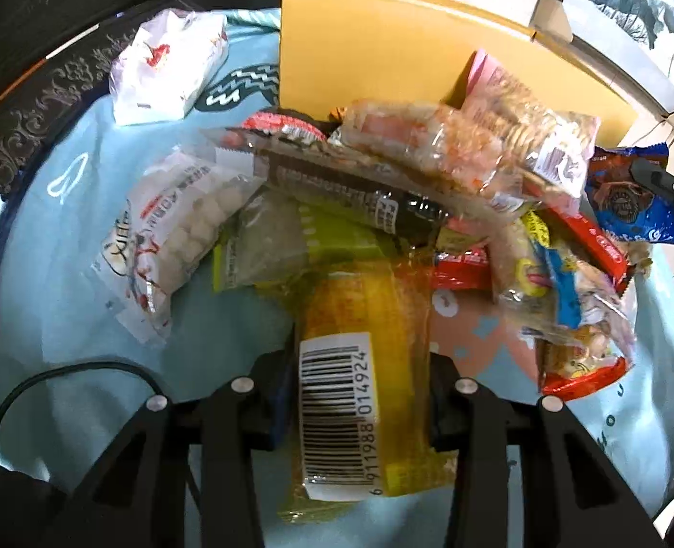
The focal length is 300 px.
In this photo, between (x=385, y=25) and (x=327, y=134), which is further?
(x=327, y=134)

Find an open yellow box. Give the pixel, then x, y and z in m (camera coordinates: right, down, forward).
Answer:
[401,55], at (0.040, -0.141, 0.149)

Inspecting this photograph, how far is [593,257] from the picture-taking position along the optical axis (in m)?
0.139

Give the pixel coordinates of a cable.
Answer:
(64, 373)

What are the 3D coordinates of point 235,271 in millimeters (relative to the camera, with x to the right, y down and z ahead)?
(-49, -1, 138)

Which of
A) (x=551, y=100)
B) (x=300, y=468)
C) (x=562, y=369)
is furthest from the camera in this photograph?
(x=551, y=100)

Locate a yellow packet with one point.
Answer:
(363, 367)

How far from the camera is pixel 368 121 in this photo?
134 millimetres

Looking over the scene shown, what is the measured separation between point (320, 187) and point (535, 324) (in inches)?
4.42

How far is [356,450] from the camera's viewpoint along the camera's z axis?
3.03 inches

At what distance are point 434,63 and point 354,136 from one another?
0.277 feet

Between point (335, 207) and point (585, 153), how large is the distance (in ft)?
0.501

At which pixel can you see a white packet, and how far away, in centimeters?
(166, 65), 19.8 centimeters

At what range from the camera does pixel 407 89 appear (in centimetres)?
17.2

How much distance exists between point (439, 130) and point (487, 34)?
0.378 feet

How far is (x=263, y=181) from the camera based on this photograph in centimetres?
13.4

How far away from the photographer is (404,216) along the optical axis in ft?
0.384

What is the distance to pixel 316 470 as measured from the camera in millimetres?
76

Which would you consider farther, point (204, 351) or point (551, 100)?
point (551, 100)

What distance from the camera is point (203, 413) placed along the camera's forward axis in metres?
0.074

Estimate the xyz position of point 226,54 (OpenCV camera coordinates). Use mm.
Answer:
(-151, -285, 291)
